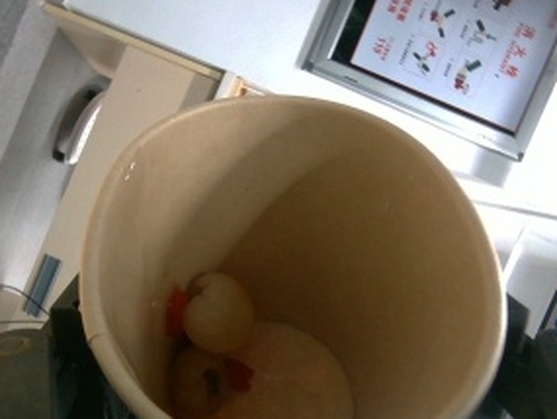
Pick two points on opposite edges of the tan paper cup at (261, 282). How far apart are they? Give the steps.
True size: about 7.1 cm
Opposite edges: (81, 282), (499, 282)
Size in pixels = 499 - 81 = 418 px
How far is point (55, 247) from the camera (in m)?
1.44
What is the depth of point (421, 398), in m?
0.08
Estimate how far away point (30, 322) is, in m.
1.42
